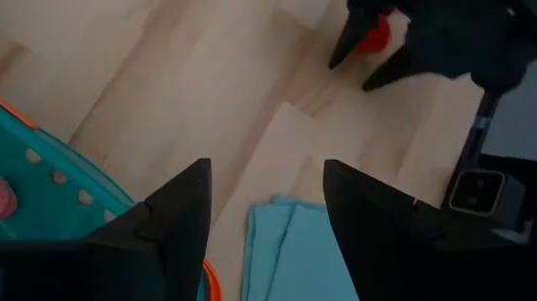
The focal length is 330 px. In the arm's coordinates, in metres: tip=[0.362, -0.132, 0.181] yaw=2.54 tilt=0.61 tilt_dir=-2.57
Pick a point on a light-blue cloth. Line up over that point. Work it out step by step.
Light-blue cloth: at (295, 269)
Spot straight below the gripper: (194, 185)
Error right in the picture ≈ 0.087 m
Error up in the picture ≈ -0.071 m
Picture right, in the arm's axes = (cos(yaw), sin(yaw)) = (cos(2.54), sin(2.54)) = (-0.824, 0.566)
Picture up, in the arm's axes = (-sin(yaw), cos(yaw)) = (-0.566, -0.824)
Move = error right · picture right + error up · picture up = 0.087 · (-0.824, 0.566) + (-0.071) · (-0.566, -0.824) = (-0.032, 0.108) m
New position = tip + move = (0.362, -0.132) + (-0.032, 0.108) = (0.330, -0.024) m
Length of the move = √((-0.032)² + 0.108²) = 0.113 m
Lined up to begin with (within 0.02 m)? 0.113 ≥ 0.02, so no
